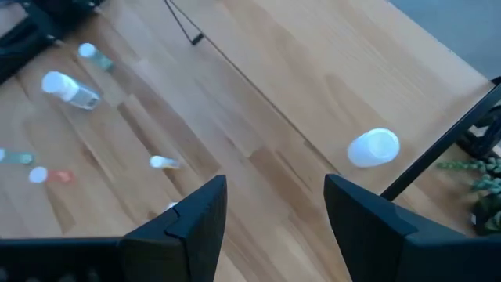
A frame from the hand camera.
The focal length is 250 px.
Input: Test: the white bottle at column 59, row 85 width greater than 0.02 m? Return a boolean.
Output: true
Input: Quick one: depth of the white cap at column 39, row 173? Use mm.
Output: Estimated at 420 mm.
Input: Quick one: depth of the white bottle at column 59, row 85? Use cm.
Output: Estimated at 42.3 cm.
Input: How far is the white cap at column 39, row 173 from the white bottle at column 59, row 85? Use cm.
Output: About 15.1 cm.
